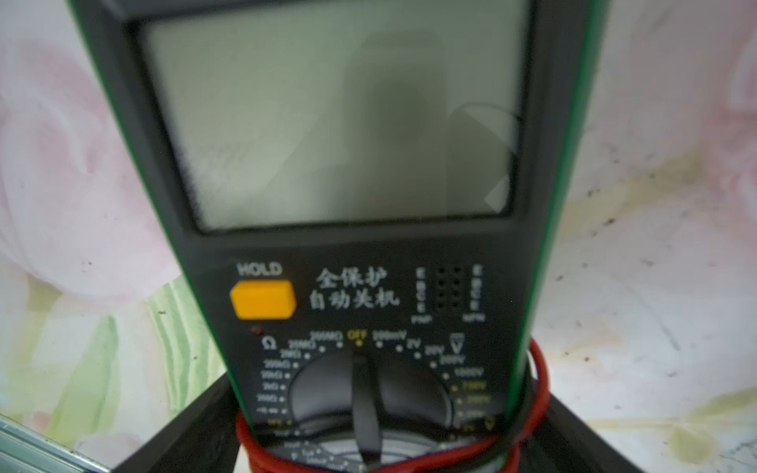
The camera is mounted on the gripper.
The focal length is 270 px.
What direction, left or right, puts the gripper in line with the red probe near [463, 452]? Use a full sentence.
To line up with the red probe near [463, 452], the gripper must shift right.

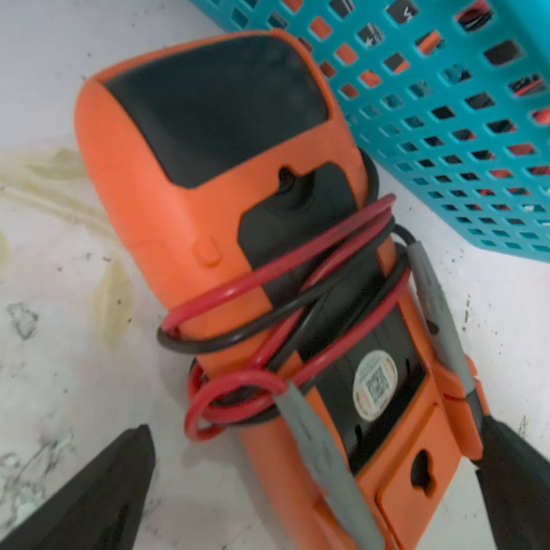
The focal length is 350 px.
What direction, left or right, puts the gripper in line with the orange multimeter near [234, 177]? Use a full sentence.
To line up with the orange multimeter near [234, 177], the gripper must shift left.

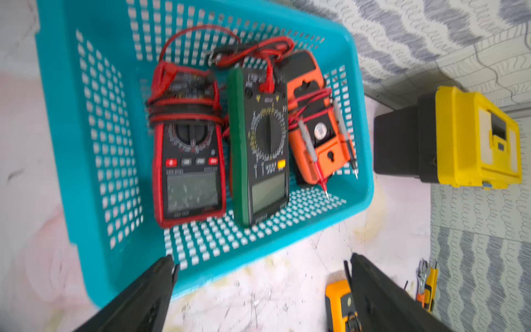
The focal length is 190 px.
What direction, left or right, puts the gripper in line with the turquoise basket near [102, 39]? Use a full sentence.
To line up with the turquoise basket near [102, 39], the gripper must shift left.

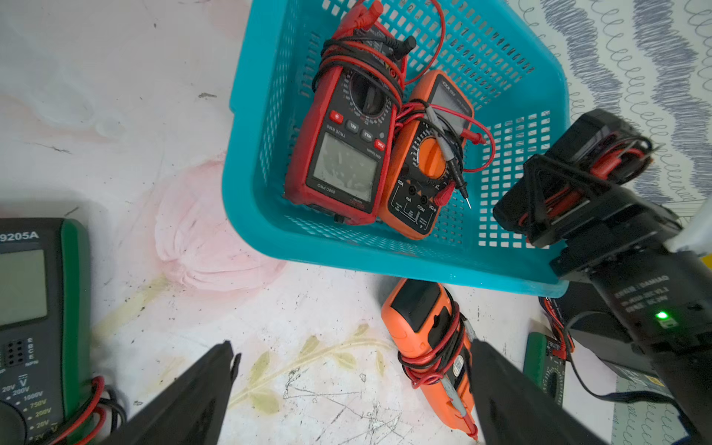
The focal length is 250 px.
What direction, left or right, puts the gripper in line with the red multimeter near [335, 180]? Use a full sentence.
To line up with the red multimeter near [335, 180], the gripper must shift left.

